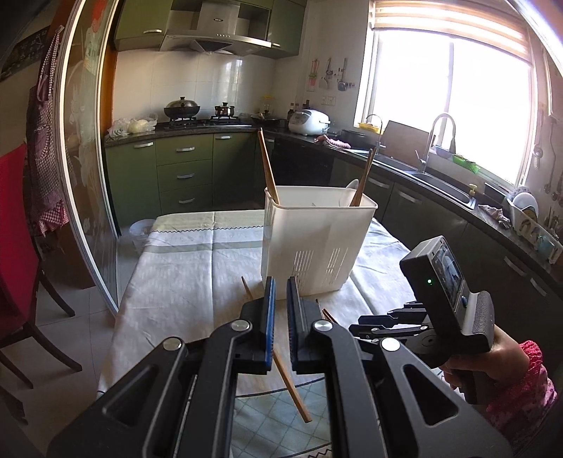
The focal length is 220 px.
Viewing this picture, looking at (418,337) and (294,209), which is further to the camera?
(294,209)

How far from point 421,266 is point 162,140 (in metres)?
1.668

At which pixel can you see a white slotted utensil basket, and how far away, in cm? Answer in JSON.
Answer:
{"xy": [316, 240], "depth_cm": 26.2}

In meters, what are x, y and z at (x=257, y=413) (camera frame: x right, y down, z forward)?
(-0.024, 0.192, 0.168)

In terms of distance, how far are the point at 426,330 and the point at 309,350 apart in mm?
159

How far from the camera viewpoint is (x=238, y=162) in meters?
1.797

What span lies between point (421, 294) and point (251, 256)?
303 millimetres

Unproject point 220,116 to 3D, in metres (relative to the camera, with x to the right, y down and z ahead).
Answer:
(-0.540, -1.042, 1.720)

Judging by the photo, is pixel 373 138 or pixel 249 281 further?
pixel 373 138

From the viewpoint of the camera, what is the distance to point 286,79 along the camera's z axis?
1.909 meters

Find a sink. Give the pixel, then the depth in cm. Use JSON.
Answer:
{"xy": [439, 183], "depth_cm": 100.3}

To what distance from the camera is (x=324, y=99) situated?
66.94 inches

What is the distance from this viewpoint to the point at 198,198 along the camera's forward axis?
5.757ft

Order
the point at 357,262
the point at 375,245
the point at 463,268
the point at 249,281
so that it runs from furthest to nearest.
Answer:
1. the point at 463,268
2. the point at 375,245
3. the point at 357,262
4. the point at 249,281

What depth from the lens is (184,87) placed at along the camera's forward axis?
5.200 feet

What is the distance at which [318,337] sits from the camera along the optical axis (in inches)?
2.89

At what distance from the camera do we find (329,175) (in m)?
1.224

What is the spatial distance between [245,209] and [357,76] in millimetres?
1572

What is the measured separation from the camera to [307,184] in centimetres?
140.0
